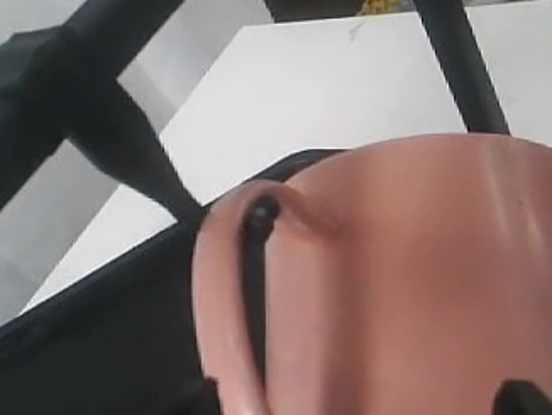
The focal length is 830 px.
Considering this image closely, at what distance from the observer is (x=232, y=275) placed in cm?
15.2

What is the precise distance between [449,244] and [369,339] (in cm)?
2.5

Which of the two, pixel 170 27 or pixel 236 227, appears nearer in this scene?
pixel 236 227

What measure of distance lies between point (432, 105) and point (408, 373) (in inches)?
18.47

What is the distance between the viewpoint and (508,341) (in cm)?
15.4

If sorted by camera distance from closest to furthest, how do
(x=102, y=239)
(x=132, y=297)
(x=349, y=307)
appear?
(x=349, y=307)
(x=132, y=297)
(x=102, y=239)

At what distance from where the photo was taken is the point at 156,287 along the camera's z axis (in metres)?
0.339

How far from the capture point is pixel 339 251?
16.9 centimetres

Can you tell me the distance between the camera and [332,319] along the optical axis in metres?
0.164

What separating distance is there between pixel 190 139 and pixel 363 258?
0.592 meters

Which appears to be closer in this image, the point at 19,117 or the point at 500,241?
the point at 19,117

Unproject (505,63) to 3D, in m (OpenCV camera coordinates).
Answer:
(0.173, -0.109, 0.620)

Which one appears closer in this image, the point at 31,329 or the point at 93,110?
the point at 93,110

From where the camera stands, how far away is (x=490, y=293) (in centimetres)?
15.8

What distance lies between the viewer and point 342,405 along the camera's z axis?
15.5 cm

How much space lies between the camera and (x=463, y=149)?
0.173 m

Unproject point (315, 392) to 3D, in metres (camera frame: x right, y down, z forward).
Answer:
(0.008, 0.035, 0.159)

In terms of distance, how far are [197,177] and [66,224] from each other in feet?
0.496

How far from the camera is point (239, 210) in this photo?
15.3 cm

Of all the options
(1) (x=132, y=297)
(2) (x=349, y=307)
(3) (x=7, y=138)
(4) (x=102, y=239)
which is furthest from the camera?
(4) (x=102, y=239)

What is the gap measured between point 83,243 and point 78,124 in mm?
641

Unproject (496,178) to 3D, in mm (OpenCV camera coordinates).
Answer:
(46, -6, 170)
